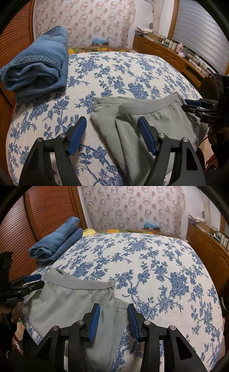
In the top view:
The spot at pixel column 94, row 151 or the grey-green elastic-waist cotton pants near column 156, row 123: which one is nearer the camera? spot at pixel column 94, row 151
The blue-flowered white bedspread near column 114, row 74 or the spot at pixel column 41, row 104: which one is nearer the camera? spot at pixel column 41, row 104
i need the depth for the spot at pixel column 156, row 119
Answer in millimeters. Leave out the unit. 134
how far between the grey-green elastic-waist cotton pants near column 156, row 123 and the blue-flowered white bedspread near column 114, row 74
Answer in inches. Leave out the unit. 6.4
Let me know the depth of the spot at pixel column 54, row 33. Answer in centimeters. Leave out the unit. 19.3
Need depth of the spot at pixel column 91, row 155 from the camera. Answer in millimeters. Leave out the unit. 99
